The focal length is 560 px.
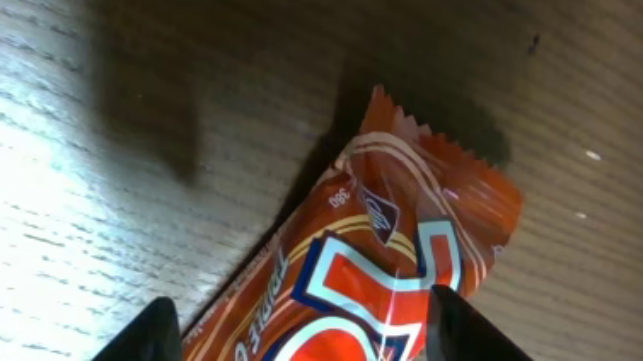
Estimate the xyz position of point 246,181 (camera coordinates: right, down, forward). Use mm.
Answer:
(-17, 0, 122)

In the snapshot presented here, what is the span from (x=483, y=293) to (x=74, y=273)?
0.107 metres

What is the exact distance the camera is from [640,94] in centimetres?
14.5

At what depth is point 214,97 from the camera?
0.111 meters

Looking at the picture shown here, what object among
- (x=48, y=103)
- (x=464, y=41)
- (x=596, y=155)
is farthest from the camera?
(x=596, y=155)

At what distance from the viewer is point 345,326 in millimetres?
114

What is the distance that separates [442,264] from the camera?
119 millimetres

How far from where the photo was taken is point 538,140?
0.141 m

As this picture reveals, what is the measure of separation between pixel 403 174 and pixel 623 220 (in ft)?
0.275

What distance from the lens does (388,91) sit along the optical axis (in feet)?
0.400

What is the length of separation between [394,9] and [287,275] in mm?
59

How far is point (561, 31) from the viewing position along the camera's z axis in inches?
5.08

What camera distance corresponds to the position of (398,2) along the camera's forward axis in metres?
0.114

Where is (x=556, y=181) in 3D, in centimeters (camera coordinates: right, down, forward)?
(6.1, 0.0, 14.9)

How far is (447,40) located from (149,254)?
0.081 metres

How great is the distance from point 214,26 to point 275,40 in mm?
13

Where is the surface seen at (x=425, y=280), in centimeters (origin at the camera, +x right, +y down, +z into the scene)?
(2.1, 2.0, 11.7)

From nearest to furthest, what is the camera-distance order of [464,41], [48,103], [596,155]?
[48,103]
[464,41]
[596,155]

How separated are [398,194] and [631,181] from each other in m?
0.081

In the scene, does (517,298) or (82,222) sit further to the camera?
(517,298)

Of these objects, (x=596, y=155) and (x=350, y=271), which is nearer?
(x=350, y=271)

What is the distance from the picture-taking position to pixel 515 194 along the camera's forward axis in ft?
0.417
